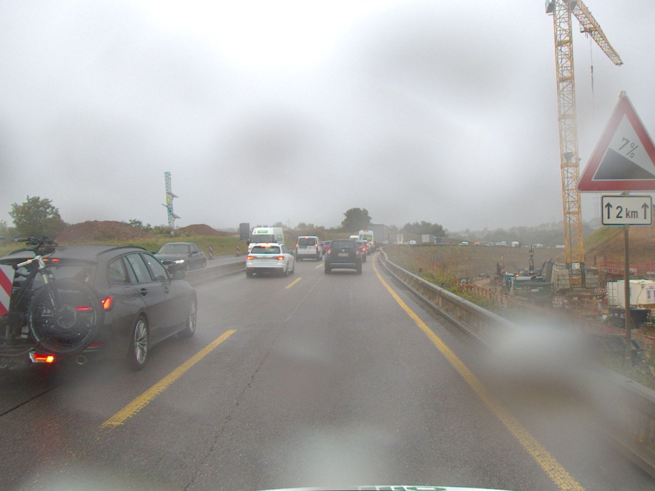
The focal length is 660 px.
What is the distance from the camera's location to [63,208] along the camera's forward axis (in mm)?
6112

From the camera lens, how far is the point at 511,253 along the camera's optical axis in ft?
24.3

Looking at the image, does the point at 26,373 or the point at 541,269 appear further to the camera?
the point at 541,269

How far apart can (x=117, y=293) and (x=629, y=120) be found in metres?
5.66

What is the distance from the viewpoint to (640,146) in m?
7.11

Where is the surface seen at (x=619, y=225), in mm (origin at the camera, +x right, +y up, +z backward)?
(3201, 213, -7106)

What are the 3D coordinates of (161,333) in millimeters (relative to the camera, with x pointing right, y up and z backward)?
(-1660, -839, -6732)

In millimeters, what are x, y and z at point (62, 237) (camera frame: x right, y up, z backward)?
(-2431, 65, -6204)

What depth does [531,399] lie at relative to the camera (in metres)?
7.31

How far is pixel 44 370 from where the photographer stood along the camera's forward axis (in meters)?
5.95

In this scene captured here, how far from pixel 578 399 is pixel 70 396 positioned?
5.17 m

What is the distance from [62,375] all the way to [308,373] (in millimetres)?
2867

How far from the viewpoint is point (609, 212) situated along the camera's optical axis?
708 centimetres

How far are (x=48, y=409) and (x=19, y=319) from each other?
0.91 m

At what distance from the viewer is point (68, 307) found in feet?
20.2

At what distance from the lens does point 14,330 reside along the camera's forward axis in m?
6.03

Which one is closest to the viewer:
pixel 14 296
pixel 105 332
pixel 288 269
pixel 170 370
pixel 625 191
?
pixel 14 296

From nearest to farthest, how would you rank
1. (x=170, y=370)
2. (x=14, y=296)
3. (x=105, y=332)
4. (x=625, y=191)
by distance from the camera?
(x=14, y=296)
(x=105, y=332)
(x=625, y=191)
(x=170, y=370)

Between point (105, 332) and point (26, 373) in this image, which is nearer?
point (26, 373)

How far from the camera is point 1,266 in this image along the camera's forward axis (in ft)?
18.5

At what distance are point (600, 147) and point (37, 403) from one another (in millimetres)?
6140

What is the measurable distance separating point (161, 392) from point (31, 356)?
1341mm

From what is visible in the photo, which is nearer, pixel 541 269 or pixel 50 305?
pixel 50 305
